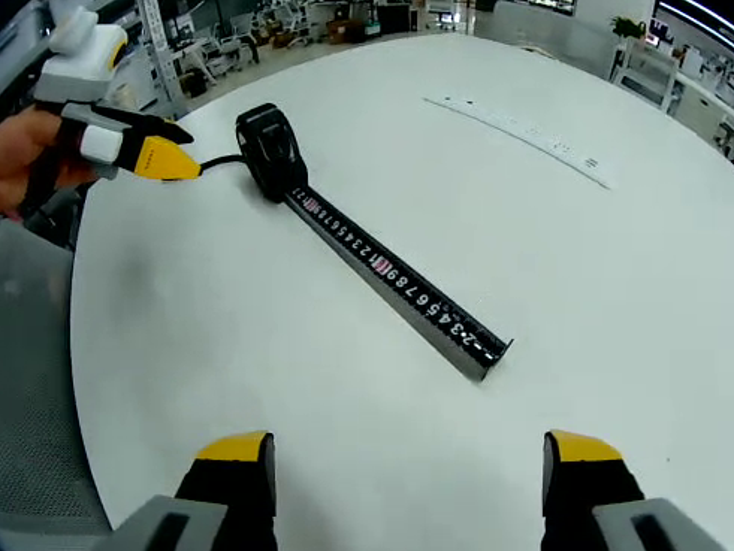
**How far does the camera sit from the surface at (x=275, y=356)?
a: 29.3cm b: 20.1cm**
b

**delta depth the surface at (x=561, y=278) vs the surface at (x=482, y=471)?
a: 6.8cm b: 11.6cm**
a

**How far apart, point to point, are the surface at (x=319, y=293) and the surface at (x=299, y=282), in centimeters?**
1.9cm.

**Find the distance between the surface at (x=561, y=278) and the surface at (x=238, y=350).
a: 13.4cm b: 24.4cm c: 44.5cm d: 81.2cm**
b

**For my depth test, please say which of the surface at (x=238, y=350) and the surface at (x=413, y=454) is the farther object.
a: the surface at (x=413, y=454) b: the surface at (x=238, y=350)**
b

